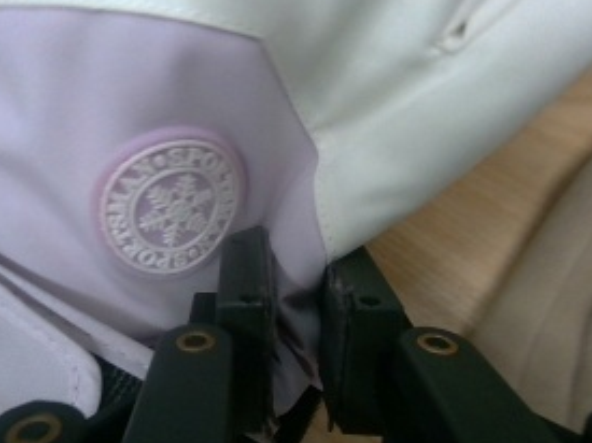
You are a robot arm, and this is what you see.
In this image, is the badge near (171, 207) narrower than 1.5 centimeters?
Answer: Nope.
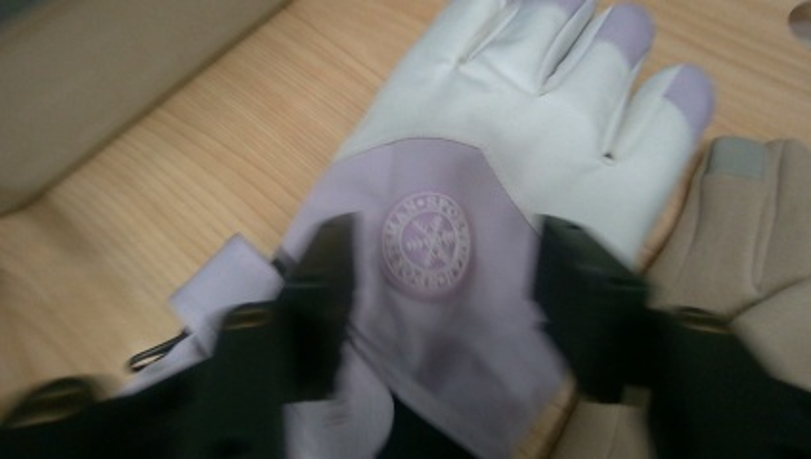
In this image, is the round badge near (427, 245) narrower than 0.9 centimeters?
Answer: Nope.
